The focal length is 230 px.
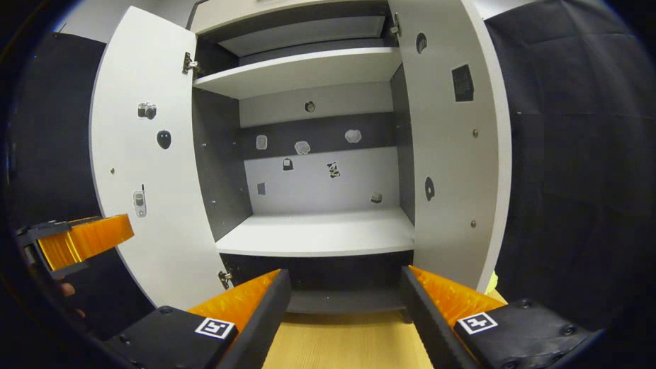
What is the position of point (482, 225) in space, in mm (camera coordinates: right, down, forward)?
(140, 45, 169)

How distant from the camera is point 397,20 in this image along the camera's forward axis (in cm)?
32.3

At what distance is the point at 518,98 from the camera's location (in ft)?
2.22

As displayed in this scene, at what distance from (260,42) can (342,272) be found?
84.2 centimetres

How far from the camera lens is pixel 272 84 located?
0.56m

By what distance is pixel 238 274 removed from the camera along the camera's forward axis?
0.56 metres

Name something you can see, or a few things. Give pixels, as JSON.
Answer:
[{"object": "wooden floor", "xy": [340, 349]}]

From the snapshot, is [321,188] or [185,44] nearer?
[185,44]

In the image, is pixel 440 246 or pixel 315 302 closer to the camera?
pixel 440 246

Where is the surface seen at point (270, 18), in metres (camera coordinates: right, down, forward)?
(-0.153, -0.464, 0.406)

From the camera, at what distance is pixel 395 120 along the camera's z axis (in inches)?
24.56

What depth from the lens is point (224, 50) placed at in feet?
1.80

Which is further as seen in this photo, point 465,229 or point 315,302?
point 315,302

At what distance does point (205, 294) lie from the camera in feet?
1.32

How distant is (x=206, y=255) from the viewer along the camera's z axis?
44.8 centimetres

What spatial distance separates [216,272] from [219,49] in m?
0.71

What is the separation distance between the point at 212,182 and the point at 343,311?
0.49m

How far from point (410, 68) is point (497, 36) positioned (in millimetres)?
953
